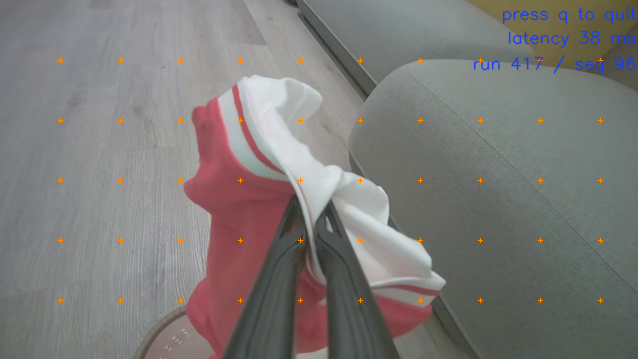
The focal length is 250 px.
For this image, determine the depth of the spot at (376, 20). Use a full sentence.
The photo places the spot at (376, 20) at a depth of 83.1 centimetres.
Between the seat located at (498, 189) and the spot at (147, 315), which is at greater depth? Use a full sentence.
In this photo, of the seat located at (498, 189) and the spot at (147, 315), the more distant one is the spot at (147, 315).
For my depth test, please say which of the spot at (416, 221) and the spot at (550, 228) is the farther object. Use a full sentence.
Between the spot at (416, 221) and the spot at (550, 228), the object deeper in the scene is the spot at (416, 221).
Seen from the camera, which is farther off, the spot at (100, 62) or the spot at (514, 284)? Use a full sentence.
Between the spot at (100, 62) and the spot at (514, 284), the greater distance from the camera belongs to the spot at (100, 62).
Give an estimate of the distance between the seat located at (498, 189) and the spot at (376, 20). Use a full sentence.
The spot at (376, 20) lies at a distance from the seat located at (498, 189) of about 74.9 centimetres.
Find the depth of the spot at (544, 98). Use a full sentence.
The spot at (544, 98) is at a depth of 41.8 centimetres.
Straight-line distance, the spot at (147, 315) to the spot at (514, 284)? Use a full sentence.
The spot at (147, 315) and the spot at (514, 284) sit about 56.1 centimetres from each other.
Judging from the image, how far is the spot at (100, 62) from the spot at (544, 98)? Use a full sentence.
distance from the spot at (100, 62) to the spot at (544, 98) is roughly 122.0 centimetres
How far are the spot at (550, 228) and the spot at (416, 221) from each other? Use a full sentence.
Taking depth into account, the spot at (550, 228) and the spot at (416, 221) are 18.5 centimetres apart.
